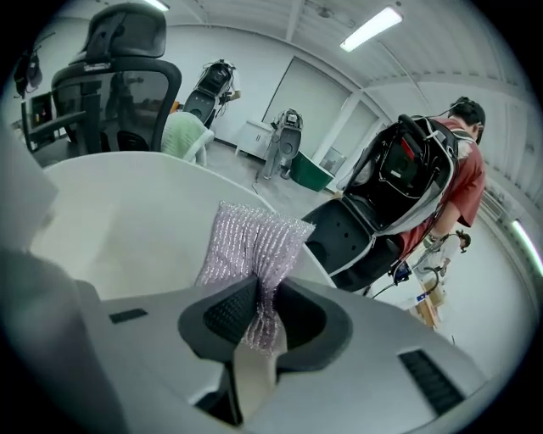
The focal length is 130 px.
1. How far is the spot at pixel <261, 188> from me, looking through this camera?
1975 millimeters
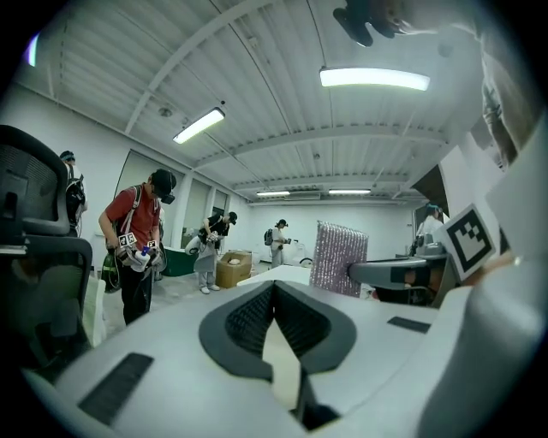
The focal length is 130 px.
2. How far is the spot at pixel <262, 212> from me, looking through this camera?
5306 millimeters
